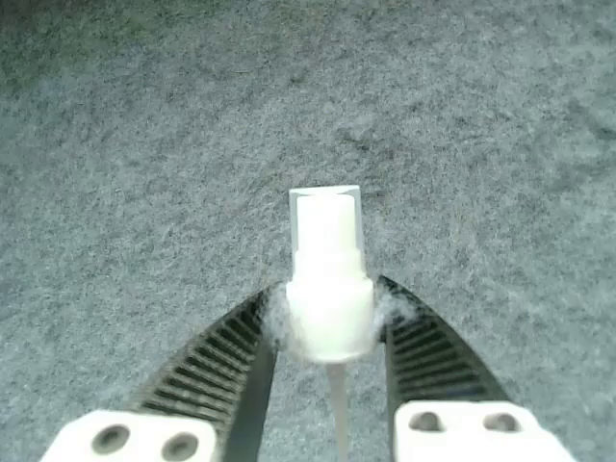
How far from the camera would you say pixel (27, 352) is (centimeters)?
Estimated at 23 cm.
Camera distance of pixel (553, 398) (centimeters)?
The camera is 19 cm from pixel (553, 398).
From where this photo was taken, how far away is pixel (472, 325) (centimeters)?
20 cm.
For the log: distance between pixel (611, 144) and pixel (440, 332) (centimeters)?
Straight line: 17 cm.
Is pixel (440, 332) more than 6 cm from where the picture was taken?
yep
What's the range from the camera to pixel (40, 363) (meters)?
Depth: 0.22 m.
